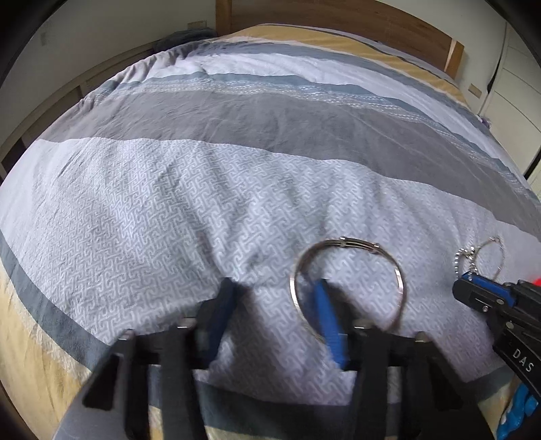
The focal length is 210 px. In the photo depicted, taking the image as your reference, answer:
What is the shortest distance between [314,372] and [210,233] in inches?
3.78

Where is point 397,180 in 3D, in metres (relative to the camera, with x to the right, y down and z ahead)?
(0.109, -0.045, 0.159)

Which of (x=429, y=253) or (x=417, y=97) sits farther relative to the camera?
(x=417, y=97)

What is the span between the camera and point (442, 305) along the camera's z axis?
99mm

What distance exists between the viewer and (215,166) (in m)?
0.155

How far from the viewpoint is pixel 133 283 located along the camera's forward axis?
0.097m

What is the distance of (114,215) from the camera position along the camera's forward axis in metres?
0.122

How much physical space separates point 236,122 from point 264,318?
19.3 centimetres

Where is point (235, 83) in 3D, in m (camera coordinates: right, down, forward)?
(-0.067, -0.247, 0.283)

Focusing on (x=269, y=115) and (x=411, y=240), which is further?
(x=269, y=115)

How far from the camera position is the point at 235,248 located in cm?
11.6

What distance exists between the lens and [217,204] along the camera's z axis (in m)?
0.133

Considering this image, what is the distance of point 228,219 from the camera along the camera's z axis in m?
0.127

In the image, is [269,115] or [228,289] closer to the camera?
[228,289]

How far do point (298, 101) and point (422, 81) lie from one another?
40.77 inches

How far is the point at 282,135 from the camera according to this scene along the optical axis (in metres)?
0.187

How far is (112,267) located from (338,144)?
0.697ft
